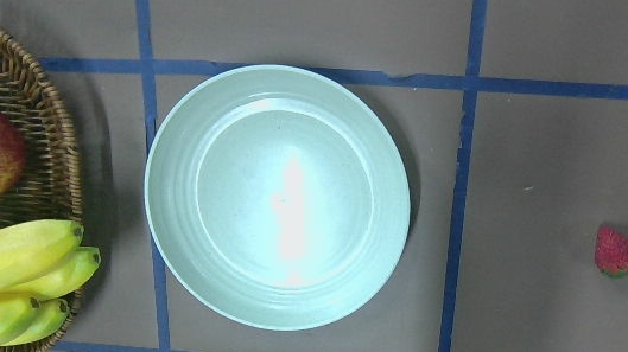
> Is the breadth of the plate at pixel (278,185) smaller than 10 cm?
no
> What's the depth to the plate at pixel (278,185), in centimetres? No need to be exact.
42
